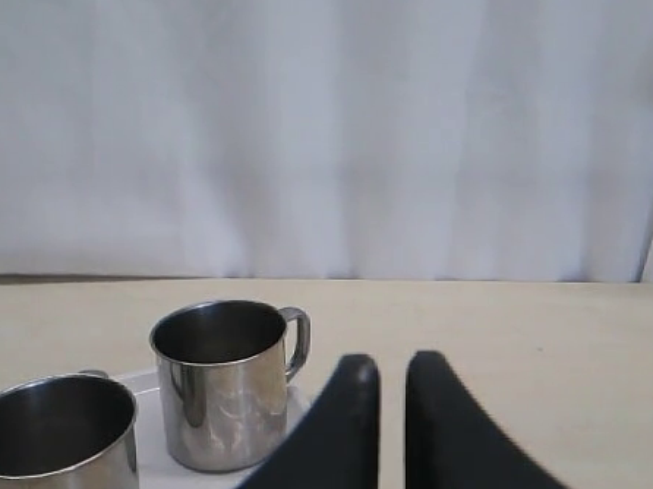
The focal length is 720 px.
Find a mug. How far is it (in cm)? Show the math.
Pixel: (226, 372)
Edge pixels: (229, 300), (229, 470)
Apparent size = 470 - 300 = 170 px
True size ≈ 10.8 cm
Distance from the camera = focal length * true size / apparent size = 720 * 10.8 / 170 = 45.7 cm
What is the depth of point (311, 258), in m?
0.727
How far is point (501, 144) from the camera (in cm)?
68.3
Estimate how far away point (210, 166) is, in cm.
67.6
